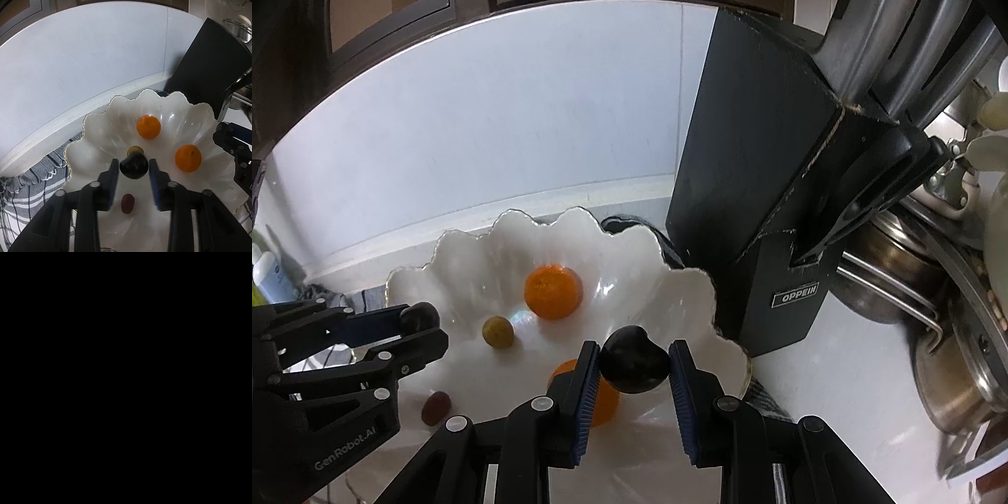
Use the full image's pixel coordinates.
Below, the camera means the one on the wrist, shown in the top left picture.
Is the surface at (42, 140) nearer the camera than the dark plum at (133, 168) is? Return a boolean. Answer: False
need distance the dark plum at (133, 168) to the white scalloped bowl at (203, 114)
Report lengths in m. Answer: 0.177 metres
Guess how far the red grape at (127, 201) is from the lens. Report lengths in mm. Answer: 147 millimetres
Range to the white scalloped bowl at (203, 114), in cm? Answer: 19.3 centimetres
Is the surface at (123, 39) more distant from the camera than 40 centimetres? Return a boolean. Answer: False
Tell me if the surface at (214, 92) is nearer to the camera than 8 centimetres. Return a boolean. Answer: False
